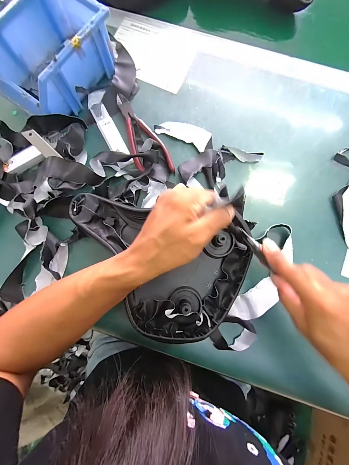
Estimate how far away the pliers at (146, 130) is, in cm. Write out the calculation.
Opposite edges: (118, 93), (173, 173)
Actual size across the view ≈ 15.9 cm
Size in the image = √((173 − 118)² + (173 − 93)²) = 97 px
Focal length ≈ 200 px
Distance = focal length × actual size / size in the image = 200 × 15.9 / 97 = 32.8 cm
